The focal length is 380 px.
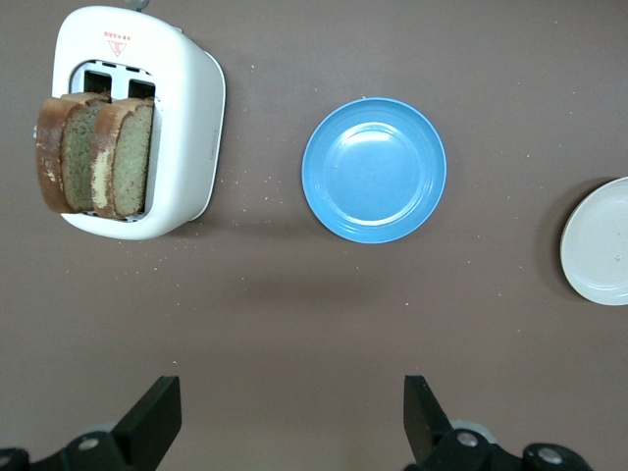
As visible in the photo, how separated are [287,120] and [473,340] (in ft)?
1.476

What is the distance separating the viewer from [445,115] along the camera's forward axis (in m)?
0.529

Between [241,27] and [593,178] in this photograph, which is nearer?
[241,27]

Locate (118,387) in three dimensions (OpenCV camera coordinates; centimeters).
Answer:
(-32.5, 24.0, 61.5)

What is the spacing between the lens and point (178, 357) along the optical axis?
60.5 centimetres

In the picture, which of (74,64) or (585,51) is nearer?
(74,64)

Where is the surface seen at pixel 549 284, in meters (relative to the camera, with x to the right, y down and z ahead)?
(0.364, 0.069, 0.593)

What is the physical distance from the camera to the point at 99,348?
59.8 cm

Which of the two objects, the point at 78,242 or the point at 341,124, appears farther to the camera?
the point at 78,242

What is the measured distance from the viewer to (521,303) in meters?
0.601

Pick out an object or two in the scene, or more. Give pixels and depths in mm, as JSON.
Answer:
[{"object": "empty beige plate", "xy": [600, 240], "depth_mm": 573}, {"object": "blue plate", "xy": [375, 170], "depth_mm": 537}, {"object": "white toaster", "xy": [185, 98], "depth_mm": 374}]

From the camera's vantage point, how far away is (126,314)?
585 millimetres

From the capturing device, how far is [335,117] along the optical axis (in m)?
0.505

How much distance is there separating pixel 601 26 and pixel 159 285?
718 mm

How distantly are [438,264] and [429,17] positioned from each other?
1.129 feet

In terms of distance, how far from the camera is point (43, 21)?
1.594ft

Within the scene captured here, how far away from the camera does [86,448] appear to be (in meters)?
0.101

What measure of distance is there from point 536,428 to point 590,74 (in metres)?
0.574
